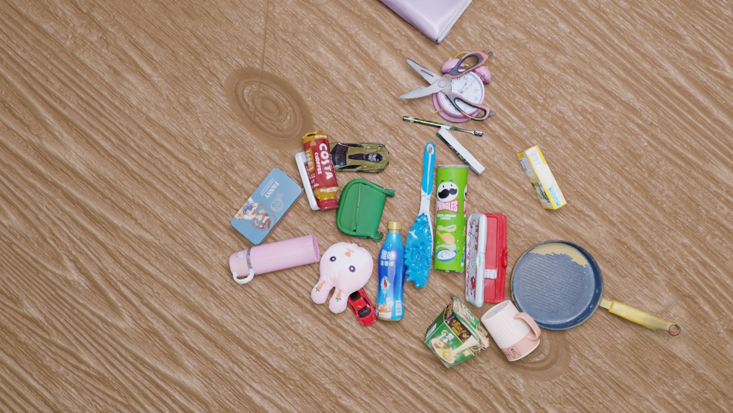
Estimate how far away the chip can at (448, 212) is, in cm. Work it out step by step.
Opposite edges: (452, 165), (448, 271)
Actual size across the view ~ 23.5 cm
Apparent size = sqrt((452 - 448)**2 + (271 - 165)**2) = 106 px
Focal length ~ 530 px
Distance = focal length * actual size / apparent size = 530 * 23.5 / 106 = 117.5 cm
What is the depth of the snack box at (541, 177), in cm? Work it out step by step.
Opposite edges: (527, 149), (556, 209)
Actual size across the view ~ 14.5 cm
Apparent size = sqrt((556 - 527)**2 + (209 - 149)**2) = 67 px
Distance = focal length * actual size / apparent size = 530 * 14.5 / 67 = 114.7 cm
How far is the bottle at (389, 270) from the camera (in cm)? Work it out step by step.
Opposite edges: (392, 221), (389, 320)
Actual size across the view ~ 22.2 cm
Apparent size = sqrt((392 - 389)**2 + (320 - 221)**2) = 99 px
Distance = focal length * actual size / apparent size = 530 * 22.2 / 99 = 118.8 cm
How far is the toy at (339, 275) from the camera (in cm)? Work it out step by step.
Opposite edges: (364, 248), (330, 310)
Actual size across the view ~ 16.0 cm
Apparent size = sqrt((364 - 330)**2 + (310 - 248)**2) = 71 px
Distance = focal length * actual size / apparent size = 530 * 16.0 / 71 = 119.4 cm
